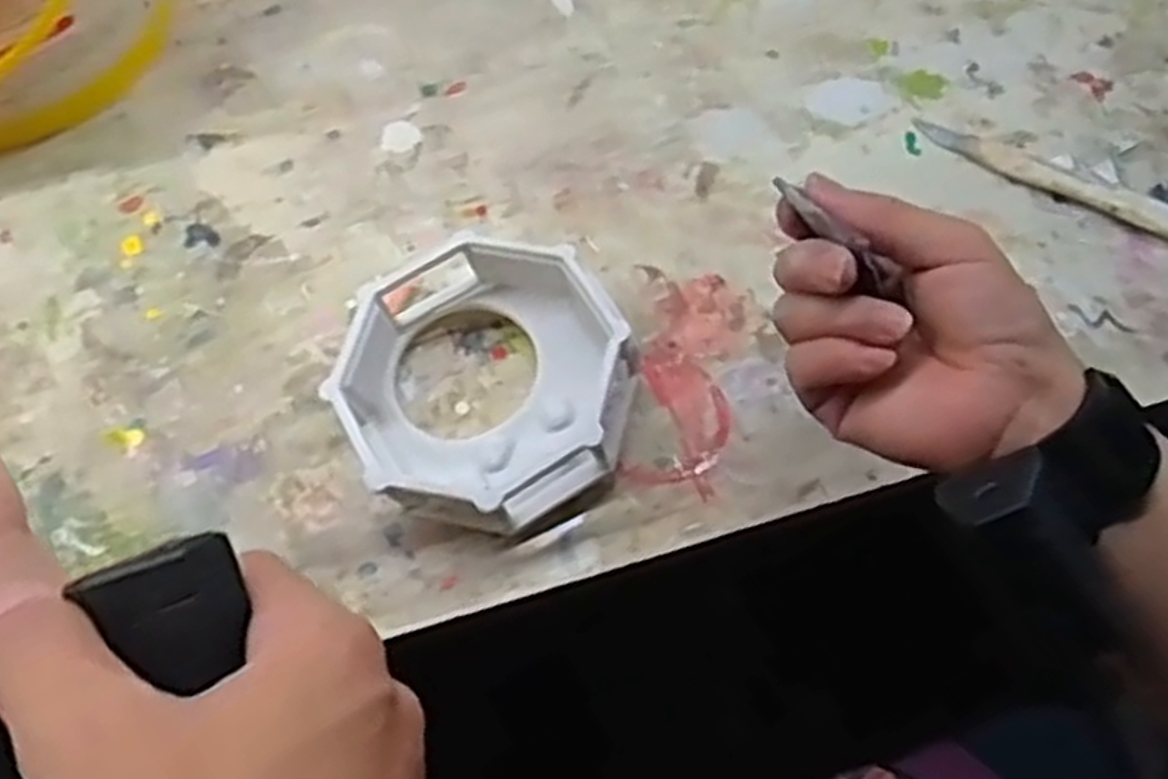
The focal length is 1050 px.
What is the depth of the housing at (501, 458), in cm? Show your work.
Opposite edges: (321, 387), (635, 387)
Real size ≈ 13.1 cm
Apparent size = 635 − 321 = 314 px
Distance from the camera = focal length × real size / apparent size = 1050 × 13.1 / 314 = 43.8 cm
